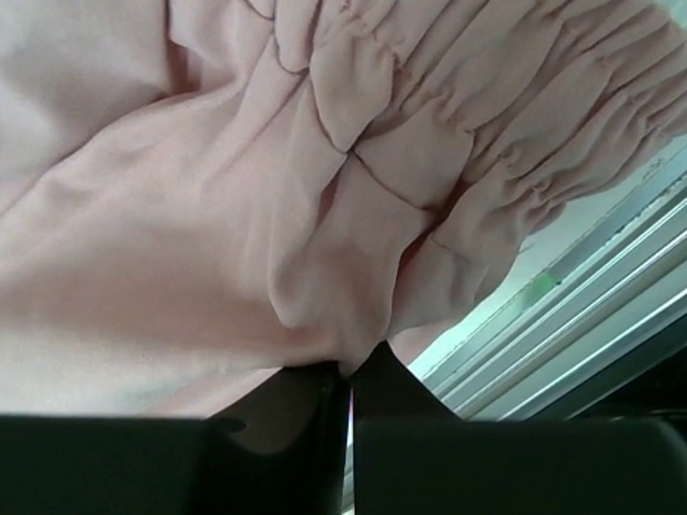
i need the depth for the spot at [656, 232]
Give it in inches.
Answer: Approx. 6.8 inches.
Tell me if the metal rail located at [674, 226] is farther away than the gathered waistband located at [497, 124].
Answer: Yes.
depth check: the spot at [25, 323] beyond the spot at [511, 174]?
Answer: Yes.
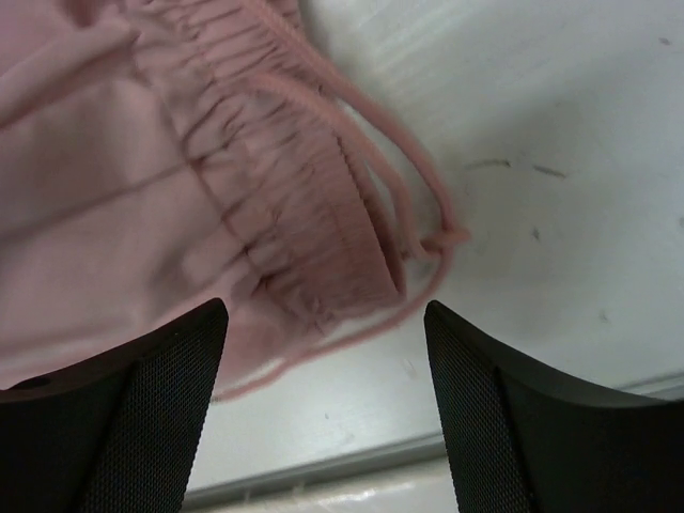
i need the depth for the table located at [556, 128]
Give it in inches.
Answer: Approx. 5.4 inches.
Tell me if the thin drawstring located at [435, 179] is farther away than the spot at [359, 401].
Answer: No.
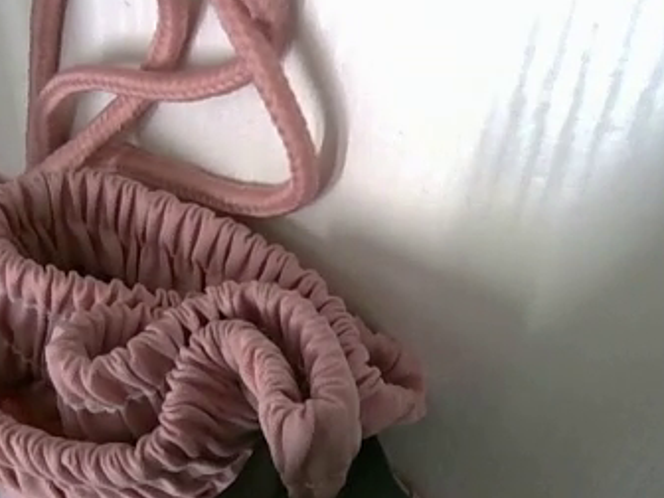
i need the depth for the ruffled waistband located at [127, 352]
Give it in inches.
Answer: Approx. 5.0 inches.
